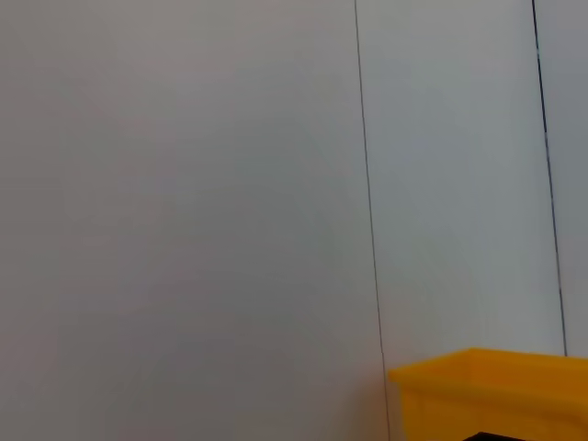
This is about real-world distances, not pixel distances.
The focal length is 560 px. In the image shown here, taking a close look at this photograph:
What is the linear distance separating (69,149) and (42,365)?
15.8cm

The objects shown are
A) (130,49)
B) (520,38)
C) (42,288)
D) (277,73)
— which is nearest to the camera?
(42,288)

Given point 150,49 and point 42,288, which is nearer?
point 42,288

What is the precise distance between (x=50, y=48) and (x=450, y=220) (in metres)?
0.492

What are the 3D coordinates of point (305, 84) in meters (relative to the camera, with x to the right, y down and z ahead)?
(0.018, -0.140, 0.569)

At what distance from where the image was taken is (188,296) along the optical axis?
1.549 feet

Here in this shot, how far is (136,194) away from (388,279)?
303mm

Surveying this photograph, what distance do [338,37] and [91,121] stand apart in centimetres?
29.3

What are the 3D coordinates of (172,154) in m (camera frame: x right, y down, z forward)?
(-0.097, -0.057, 0.472)

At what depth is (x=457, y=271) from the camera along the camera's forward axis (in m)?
0.705

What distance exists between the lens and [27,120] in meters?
0.405

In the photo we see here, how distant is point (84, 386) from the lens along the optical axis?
0.416m

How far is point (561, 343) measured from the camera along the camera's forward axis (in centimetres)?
86.2

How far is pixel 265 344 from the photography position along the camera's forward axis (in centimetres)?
51.5

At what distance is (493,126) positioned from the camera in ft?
2.570

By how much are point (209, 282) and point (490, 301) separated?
42.8 cm

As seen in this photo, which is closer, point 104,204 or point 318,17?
point 104,204

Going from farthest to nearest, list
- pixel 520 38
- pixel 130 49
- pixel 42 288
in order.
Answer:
pixel 520 38
pixel 130 49
pixel 42 288

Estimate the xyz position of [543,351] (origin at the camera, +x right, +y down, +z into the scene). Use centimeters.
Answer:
(37.4, 18.8, 82.6)

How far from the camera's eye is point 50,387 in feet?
1.319

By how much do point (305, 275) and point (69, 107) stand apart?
0.857ft

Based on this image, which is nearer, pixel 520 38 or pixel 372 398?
pixel 372 398

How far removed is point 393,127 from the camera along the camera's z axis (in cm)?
64.9
